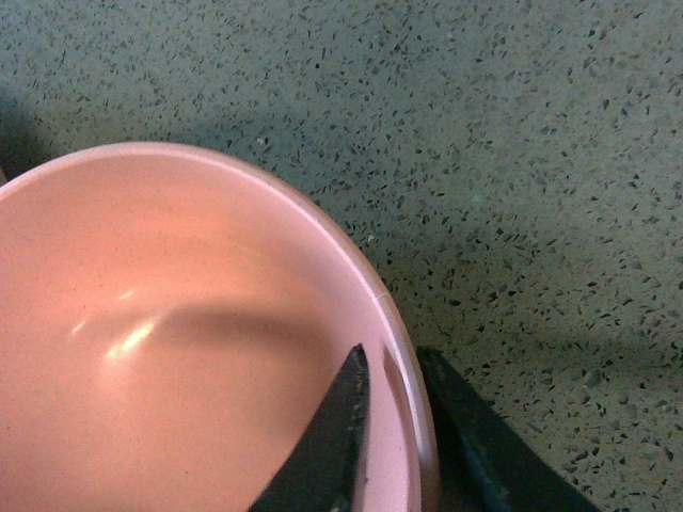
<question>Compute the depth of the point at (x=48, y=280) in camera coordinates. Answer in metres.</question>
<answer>0.122 m</answer>
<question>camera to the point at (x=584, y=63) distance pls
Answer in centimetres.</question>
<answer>12.8 cm</answer>
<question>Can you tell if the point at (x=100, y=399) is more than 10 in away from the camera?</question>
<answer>no</answer>
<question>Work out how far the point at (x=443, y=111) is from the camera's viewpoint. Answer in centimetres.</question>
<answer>13.6 cm</answer>
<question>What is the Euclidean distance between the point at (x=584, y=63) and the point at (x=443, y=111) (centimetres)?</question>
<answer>4.3 cm</answer>
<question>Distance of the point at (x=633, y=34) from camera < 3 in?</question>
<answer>no</answer>
